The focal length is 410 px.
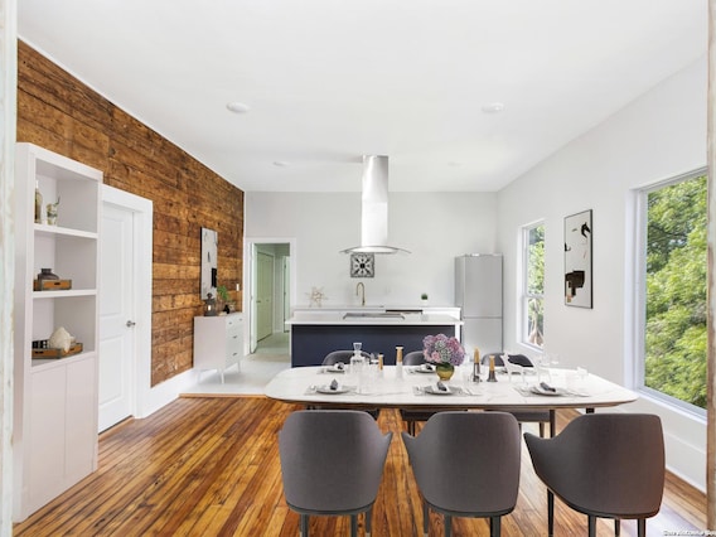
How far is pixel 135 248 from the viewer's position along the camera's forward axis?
3.88 meters

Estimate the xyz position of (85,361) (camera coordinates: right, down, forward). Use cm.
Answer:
(-173, 59, 267)

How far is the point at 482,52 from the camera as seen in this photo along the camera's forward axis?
2567 millimetres

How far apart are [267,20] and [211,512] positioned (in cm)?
276

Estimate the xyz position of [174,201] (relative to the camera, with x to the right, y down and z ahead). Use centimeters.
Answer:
(-198, -73, 453)

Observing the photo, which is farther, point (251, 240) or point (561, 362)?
point (251, 240)

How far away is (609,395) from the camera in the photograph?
7.14 ft

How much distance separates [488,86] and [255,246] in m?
5.38

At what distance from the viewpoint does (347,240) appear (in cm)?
699

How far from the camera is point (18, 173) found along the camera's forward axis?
2225 mm

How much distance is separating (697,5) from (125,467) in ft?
14.4

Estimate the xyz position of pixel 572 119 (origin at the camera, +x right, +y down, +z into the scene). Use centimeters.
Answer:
(190, -132, 361)

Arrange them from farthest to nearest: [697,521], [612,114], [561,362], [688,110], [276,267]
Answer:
[276,267] → [561,362] → [612,114] → [688,110] → [697,521]

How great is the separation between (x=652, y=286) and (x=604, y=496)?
2112 mm

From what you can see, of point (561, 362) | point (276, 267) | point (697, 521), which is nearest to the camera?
point (697, 521)

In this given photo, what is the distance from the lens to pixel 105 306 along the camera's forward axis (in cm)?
356

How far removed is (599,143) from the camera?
145 inches

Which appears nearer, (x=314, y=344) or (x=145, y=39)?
(x=145, y=39)

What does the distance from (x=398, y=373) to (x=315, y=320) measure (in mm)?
2100

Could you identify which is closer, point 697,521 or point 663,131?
point 697,521

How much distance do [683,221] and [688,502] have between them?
179 centimetres

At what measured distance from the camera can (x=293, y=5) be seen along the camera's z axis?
2.17 m

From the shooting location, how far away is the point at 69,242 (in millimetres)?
2785
